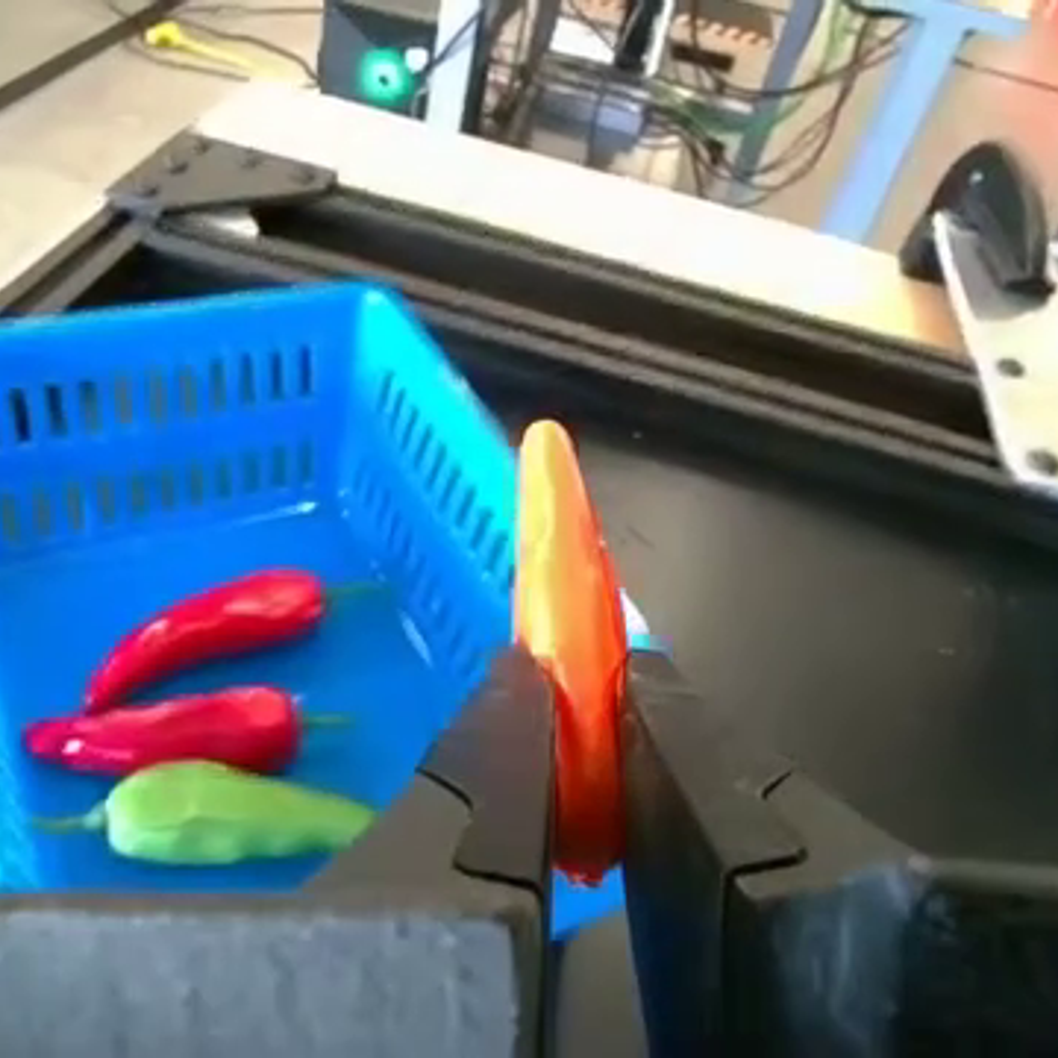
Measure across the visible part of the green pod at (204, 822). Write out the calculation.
True size ≈ 1.9 cm
Endpoints: (204, 762), (204, 865)
Apparent size = 865 − 762 = 103 px
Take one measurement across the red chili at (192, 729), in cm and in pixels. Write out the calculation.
True size ≈ 5.5 cm
Endpoints: (24, 733), (303, 728)
Apparent size = √((303 − 24)² + (733 − 728)²) = 279 px
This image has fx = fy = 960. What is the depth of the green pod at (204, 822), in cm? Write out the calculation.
Depth = focal length × true size / apparent size = 960 × 1.9 / 103 = 17.7 cm
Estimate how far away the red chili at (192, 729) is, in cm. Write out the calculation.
Depth = focal length × true size / apparent size = 960 × 5.5 / 279 = 18.9 cm
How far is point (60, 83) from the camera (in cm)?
230.8
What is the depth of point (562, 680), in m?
0.10
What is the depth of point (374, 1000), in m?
0.03
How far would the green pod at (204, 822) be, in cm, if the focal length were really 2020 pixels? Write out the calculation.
Depth = focal length × true size / apparent size = 2020 × 1.9 / 103 = 37.3 cm
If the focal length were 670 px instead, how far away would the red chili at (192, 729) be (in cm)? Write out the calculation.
Depth = focal length × true size / apparent size = 670 × 5.5 / 279 = 13.2 cm
